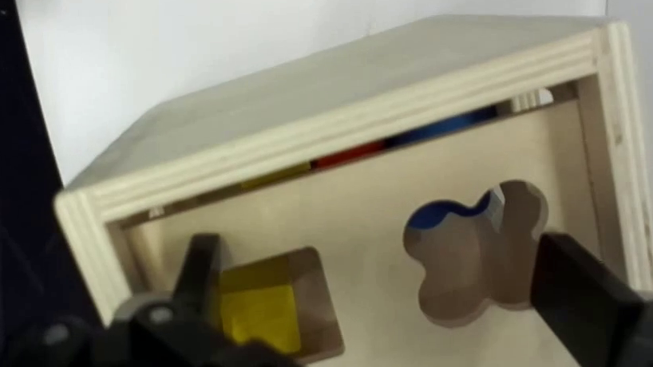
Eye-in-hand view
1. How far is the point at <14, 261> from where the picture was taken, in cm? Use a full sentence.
The z-distance from the camera to the point at <14, 261> is 96.7 centimetres.
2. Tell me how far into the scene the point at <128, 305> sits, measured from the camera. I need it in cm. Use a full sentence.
Along the camera's viewing axis, the point at <128, 305> is 11.8 centimetres out.
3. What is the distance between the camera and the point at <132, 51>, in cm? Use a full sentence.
Looking through the camera, the point at <132, 51> is about 25.0 centimetres away.
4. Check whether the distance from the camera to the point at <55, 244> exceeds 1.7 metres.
No.
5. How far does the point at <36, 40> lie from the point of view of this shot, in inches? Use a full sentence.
The estimated depth of the point at <36, 40> from the camera is 9.6 inches.
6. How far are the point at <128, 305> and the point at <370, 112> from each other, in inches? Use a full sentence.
Measured in 3D, the distance from the point at <128, 305> to the point at <370, 112> is 2.9 inches.
